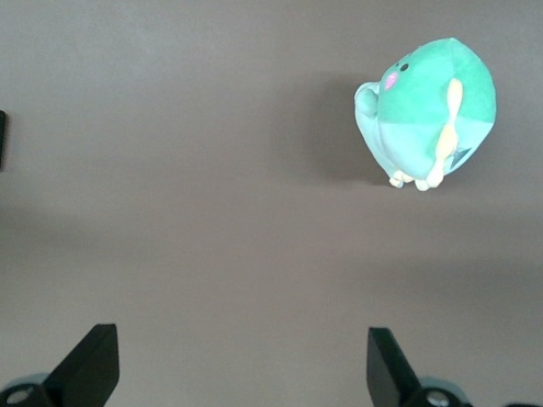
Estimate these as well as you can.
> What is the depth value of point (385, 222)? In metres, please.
0.560 m
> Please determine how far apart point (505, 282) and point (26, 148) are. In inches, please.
26.4 in
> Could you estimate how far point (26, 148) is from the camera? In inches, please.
22.8 in
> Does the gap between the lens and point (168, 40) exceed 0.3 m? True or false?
true
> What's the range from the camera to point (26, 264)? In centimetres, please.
61.6 cm
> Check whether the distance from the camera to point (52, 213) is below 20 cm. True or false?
false
